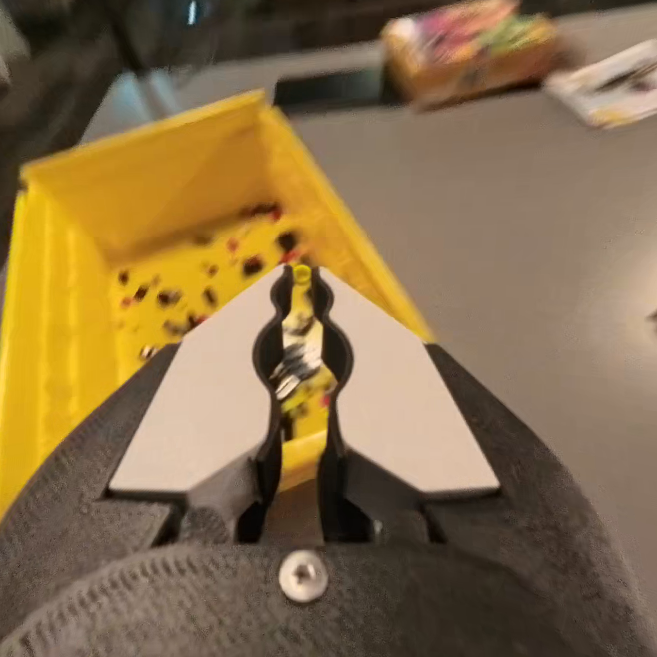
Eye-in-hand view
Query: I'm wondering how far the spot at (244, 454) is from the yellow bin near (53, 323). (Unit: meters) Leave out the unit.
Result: 0.255
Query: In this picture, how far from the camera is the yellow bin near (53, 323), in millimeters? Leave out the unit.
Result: 255
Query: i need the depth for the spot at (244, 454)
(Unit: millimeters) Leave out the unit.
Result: 70
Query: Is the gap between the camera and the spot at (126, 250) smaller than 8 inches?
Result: no
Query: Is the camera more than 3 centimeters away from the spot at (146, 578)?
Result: yes
